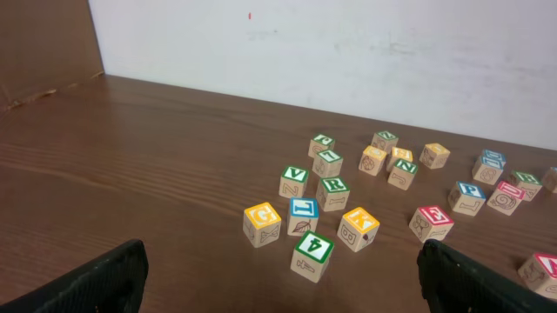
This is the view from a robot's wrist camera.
- Tell the distance of the fingers tips to the block at pixel (314, 247).
- Distance from the fingertips to the block at pixel (314, 247): 185 millimetres.
